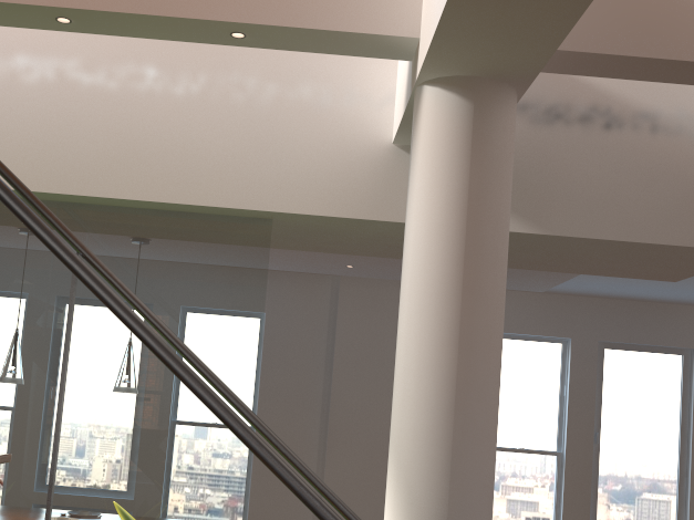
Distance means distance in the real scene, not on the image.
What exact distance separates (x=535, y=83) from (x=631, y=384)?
5333 mm

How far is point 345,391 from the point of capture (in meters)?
8.29

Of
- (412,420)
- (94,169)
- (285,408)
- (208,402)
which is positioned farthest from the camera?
(285,408)

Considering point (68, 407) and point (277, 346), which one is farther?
point (277, 346)

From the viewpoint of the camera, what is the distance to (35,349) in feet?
12.5

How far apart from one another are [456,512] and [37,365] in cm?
183

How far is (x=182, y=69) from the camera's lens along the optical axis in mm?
3863

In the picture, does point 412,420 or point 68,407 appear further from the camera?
point 68,407

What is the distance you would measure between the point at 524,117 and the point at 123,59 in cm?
159

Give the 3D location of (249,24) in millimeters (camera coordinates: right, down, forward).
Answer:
(-309, -742, 3121)

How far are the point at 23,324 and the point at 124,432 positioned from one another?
1.91ft

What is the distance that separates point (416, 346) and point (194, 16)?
1248mm

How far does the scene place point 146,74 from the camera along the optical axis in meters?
3.85

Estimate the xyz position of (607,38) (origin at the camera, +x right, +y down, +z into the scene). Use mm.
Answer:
(820, -700, 3167)

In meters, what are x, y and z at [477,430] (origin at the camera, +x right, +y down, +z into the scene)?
(0.39, 0.51, 2.91)

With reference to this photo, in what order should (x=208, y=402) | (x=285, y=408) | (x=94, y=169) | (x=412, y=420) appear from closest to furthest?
(x=208, y=402)
(x=412, y=420)
(x=94, y=169)
(x=285, y=408)

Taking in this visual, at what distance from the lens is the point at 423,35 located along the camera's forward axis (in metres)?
3.04

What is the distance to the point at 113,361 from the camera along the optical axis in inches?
150

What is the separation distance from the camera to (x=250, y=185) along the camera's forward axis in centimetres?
381

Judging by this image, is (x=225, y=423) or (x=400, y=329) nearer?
(x=225, y=423)

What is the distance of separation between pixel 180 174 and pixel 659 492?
6236 millimetres

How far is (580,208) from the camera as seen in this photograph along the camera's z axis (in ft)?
12.7

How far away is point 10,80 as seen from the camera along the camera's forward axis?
3817 millimetres
